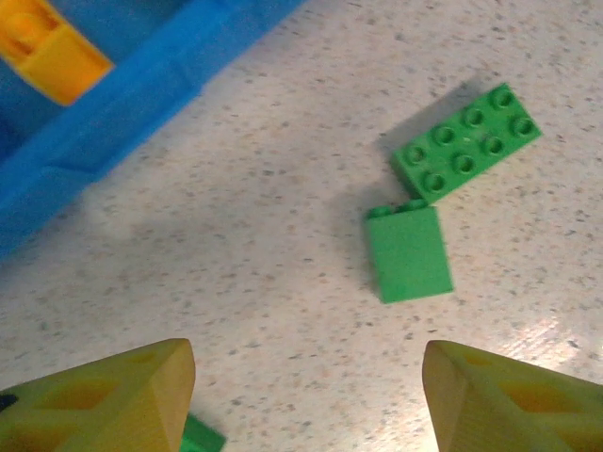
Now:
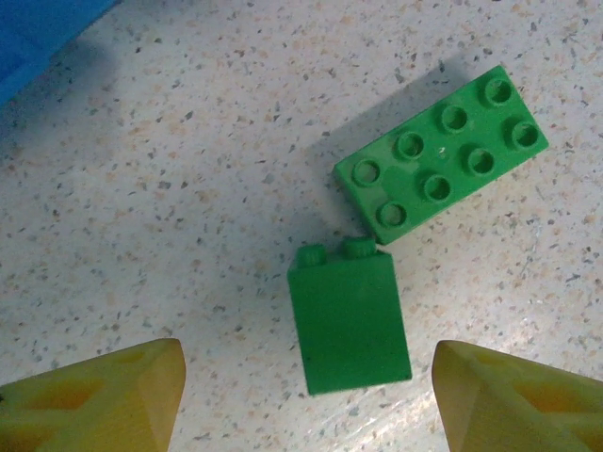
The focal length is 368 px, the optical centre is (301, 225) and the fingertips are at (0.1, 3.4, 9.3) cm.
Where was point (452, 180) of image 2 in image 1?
[475, 158]
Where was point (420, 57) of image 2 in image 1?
[448, 80]
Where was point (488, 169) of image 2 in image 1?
[500, 151]
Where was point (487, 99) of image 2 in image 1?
[496, 104]
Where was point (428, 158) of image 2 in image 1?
[457, 144]
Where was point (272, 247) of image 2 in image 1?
[345, 214]
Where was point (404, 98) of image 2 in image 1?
[437, 107]
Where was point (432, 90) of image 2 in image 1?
[457, 102]
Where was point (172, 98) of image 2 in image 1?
[273, 113]
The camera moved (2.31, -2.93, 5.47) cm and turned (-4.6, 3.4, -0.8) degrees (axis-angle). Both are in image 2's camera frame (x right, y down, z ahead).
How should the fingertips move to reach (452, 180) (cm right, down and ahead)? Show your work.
Match in image 1: (475, 158)
Lens distortion: small
Corrected for the turn = (475, 158) rotated by (4.6, -3.4, 0.8) degrees = (453, 131)
Parallax in y = 131 − 180 = -49 px
Pixels from centre = 131 − 225 = -94 px
Depth = (focal length × move down − pixels from centre × move ahead) ÷ parallax = (368 × (-2.93) − (-94) × 5.47) ÷ (-49) = (-1078.24 − (-514.18)) ÷ (-49) = -564.06 ÷ (-49) = 11.5 cm
Right of the camera = (x − centre x) × depth ÷ focal length = (452 − 301) × 11.5 ÷ 368 = 4.7 cm
Down from the camera = (y − centre y) × depth ÷ focal length = (180 − 225) × 11.5 ÷ 368 = -1.4 cm
From the fingertips = (right, down, depth) − fingertips = (4.7, -1.4, 11.5) − (0.1, 3.4, 9.3) = (4.6, -4.8, 2.2) cm
If I closed now, would that point be between the fingertips? no
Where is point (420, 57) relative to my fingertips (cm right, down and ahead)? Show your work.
Match in image 1: (448, 80)
Lens distortion: small
Corrected for the turn = (448, 80) rotated by (4.6, -3.4, 0.8) degrees = (430, 50)
Parallax in x = 430 − 420 = 10 px
Pixels from centre = 430 − 301 = 129 px
Depth = (focal length × move right − pixels from centre × move ahead) ÷ parallax = (368 × 2.31 − 129 × 5.47) ÷ 10 = (850.08 − 705.63) ÷ 10 = 144.45 ÷ 10 = 14.4 cm
Right of the camera = (x − centre x) × depth ÷ focal length = (420 − 301) × 14.4 ÷ 368 = 4.7 cm
Down from the camera = (y − centre y) × depth ÷ focal length = (57 − 225) × 14.4 ÷ 368 = -6.6 cm
From the fingertips = (right, down, depth) − fingertips = (4.7, -6.6, 14.4) − (0.1, 3.4, 9.3) = (4.6, -10.0, 5.1) cm
If I closed now, would that point be between the fingertips? no
